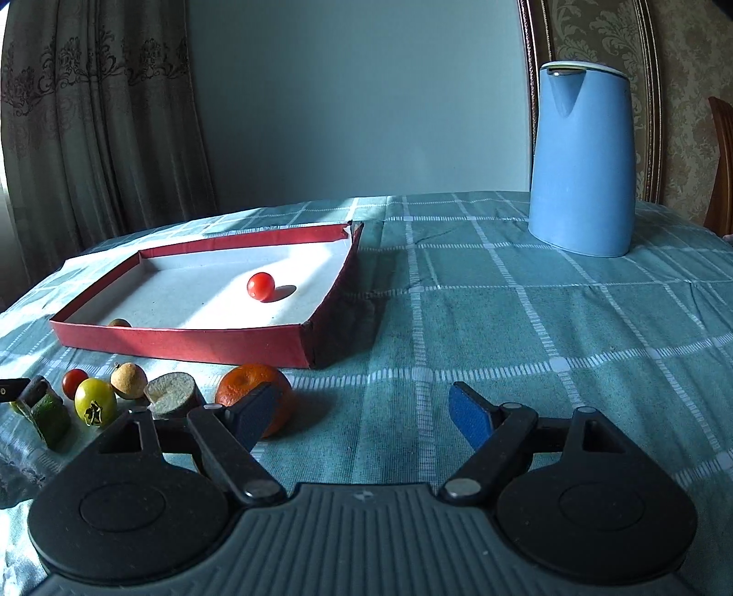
Prompt: Locate the red tray and estimate the distance from the camera (metres).
Response: (183, 342), 0.223 m

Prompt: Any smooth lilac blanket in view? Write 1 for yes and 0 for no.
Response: 0

